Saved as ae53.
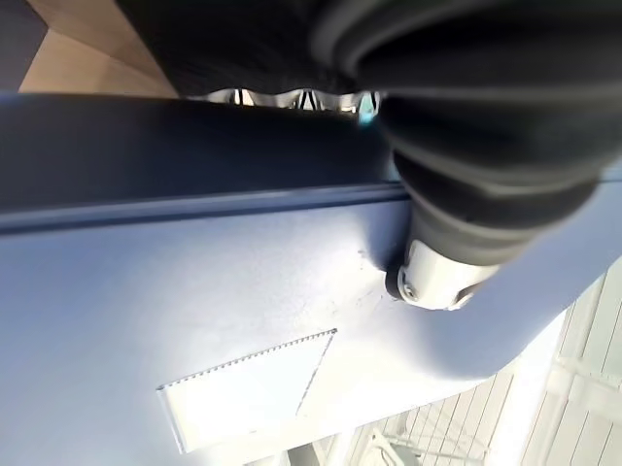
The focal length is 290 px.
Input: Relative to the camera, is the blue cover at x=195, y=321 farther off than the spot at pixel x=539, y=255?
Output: no
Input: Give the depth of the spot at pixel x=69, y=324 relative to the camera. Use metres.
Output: 0.069 meters
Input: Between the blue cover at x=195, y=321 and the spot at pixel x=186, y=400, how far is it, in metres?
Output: 0.045 meters
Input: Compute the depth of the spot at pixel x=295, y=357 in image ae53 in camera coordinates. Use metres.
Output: 0.111 meters
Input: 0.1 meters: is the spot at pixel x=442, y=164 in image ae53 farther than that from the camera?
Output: no
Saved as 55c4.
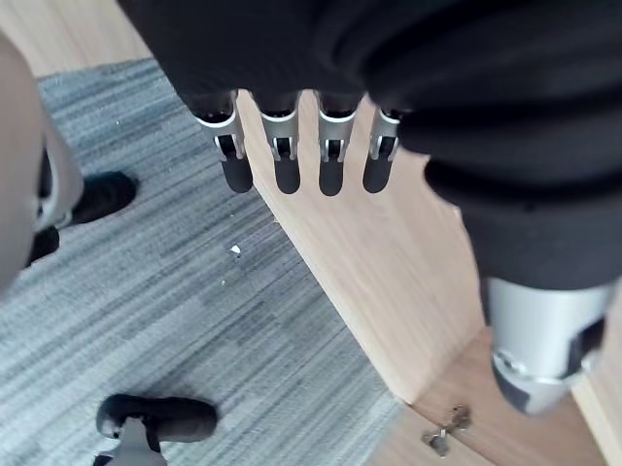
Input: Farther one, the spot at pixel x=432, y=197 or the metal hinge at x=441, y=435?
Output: the spot at pixel x=432, y=197
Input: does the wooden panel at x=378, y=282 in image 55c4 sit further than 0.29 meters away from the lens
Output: yes
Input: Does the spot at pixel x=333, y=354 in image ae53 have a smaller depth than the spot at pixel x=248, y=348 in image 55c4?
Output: yes
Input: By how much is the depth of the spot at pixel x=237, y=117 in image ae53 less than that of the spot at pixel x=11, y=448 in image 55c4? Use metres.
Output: 0.352 meters
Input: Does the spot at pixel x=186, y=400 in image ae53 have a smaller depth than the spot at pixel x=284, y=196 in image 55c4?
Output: yes
